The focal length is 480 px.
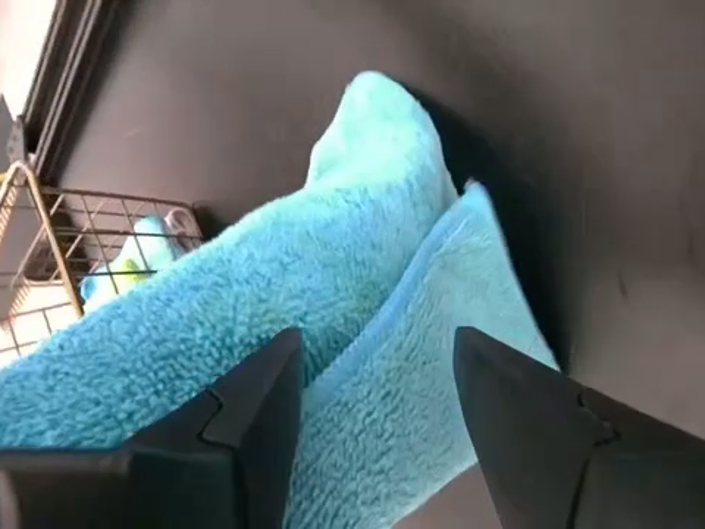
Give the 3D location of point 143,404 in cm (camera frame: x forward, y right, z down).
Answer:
(9.2, -4.1, 2.8)

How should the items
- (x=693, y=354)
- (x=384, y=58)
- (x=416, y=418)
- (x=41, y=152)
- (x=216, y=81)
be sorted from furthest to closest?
(x=41, y=152) > (x=216, y=81) > (x=384, y=58) > (x=693, y=354) > (x=416, y=418)

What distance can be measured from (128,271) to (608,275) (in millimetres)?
289

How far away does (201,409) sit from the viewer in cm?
6.6

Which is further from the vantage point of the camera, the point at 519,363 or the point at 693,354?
the point at 693,354

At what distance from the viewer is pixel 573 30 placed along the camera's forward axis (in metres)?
0.190

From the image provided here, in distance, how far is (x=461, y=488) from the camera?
0.244 meters

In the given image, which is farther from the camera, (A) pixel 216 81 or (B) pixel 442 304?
(A) pixel 216 81

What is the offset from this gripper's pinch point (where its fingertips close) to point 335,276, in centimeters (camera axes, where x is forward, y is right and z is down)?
(1.7, -1.1, -1.7)

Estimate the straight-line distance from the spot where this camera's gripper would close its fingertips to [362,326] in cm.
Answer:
1.6

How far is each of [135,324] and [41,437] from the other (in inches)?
1.04

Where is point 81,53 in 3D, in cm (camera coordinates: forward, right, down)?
(40.9, -23.9, -18.6)

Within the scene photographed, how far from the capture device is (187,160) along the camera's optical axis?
34.5cm

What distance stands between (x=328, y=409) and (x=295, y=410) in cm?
1.5

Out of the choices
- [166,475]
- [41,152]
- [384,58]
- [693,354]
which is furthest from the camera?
[41,152]

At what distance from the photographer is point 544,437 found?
7.0 centimetres

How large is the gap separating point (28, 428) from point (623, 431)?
0.094 m

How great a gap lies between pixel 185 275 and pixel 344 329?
0.041 m

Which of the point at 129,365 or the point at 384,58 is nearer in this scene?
the point at 129,365

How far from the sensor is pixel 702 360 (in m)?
0.179

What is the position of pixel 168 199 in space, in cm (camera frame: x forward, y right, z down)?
(36.4, -14.3, -5.1)

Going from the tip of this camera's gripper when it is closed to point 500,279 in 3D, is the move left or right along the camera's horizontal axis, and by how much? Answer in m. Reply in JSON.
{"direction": "right", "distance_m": 0.044}

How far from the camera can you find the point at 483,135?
0.216m

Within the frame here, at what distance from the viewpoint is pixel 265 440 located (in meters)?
0.071

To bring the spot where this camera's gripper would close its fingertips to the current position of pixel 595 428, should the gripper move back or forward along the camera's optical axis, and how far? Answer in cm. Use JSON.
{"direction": "back", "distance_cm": 4.7}

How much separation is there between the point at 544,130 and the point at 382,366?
13.9cm

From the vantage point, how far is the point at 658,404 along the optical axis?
0.188 metres
